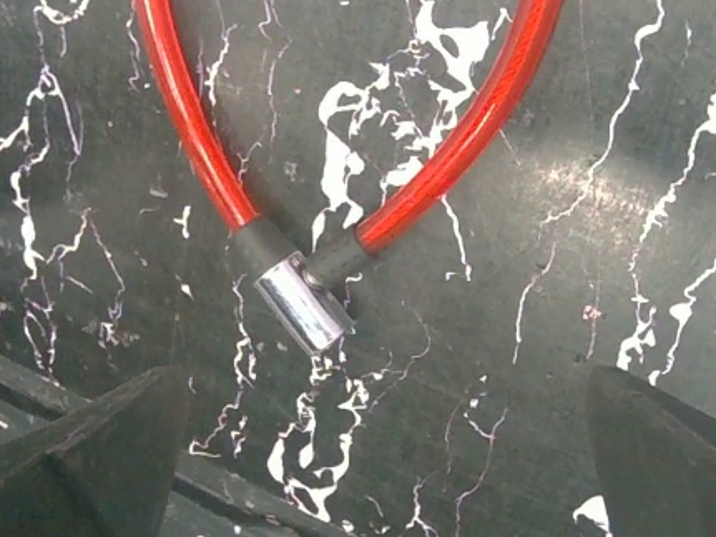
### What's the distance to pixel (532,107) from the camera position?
about 9.9 inches

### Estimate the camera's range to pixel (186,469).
about 15.6 inches

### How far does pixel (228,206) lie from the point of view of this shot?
about 11.9 inches

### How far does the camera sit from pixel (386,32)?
about 10.4 inches

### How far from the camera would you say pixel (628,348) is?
about 10.5 inches

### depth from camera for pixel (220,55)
about 11.7 inches

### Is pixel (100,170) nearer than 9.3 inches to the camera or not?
no

